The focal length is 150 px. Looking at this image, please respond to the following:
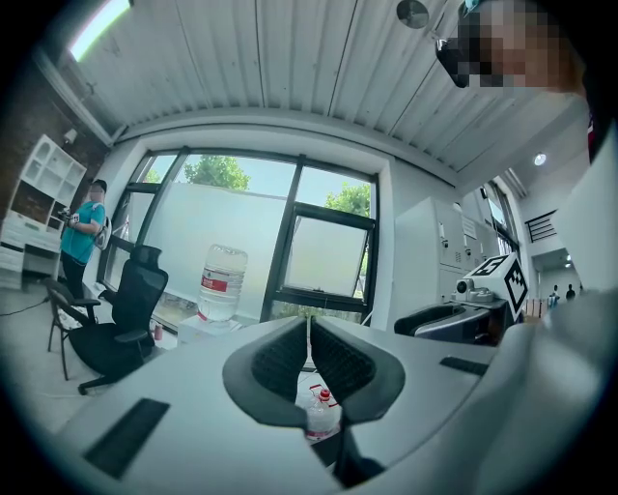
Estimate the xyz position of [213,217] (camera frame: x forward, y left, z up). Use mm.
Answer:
(1470, 1074, 332)

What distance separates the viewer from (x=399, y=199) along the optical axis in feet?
4.435

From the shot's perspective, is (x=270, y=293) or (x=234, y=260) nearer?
(x=234, y=260)

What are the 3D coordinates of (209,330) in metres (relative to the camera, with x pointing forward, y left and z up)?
(0.651, 0.552, -0.465)

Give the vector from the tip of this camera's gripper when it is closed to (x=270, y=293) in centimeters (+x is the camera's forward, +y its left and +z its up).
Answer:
(112.5, 34.3, -36.3)

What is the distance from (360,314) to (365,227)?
94.9cm

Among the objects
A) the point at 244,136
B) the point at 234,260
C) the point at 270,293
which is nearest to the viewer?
the point at 234,260

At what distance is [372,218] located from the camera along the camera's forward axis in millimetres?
1574

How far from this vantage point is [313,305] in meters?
1.296

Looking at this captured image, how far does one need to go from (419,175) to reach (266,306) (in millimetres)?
2354

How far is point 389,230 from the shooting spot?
1.311m

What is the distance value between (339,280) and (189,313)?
5.729ft

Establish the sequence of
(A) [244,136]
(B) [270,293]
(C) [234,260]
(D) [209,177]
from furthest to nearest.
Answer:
(D) [209,177] > (A) [244,136] > (B) [270,293] > (C) [234,260]

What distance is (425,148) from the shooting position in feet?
4.706

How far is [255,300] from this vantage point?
4.444 ft

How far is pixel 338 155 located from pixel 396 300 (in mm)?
1676

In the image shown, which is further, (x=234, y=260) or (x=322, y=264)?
(x=322, y=264)

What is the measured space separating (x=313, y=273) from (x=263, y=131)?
5.575ft

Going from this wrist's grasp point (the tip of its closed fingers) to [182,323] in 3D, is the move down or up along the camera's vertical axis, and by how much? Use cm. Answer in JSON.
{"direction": "down", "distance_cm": 38.5}

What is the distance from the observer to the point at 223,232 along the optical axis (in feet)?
4.754

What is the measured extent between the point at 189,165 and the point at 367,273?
2.716 meters

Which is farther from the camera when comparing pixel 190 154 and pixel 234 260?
pixel 190 154

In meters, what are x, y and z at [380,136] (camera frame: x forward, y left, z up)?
(1.419, -0.872, 1.327)

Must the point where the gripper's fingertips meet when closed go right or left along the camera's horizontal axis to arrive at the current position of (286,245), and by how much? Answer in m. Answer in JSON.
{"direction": "left", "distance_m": 0.222}

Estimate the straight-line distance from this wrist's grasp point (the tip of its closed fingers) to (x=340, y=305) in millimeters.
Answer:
1338

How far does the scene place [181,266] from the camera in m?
1.326

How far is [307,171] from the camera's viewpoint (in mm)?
1727
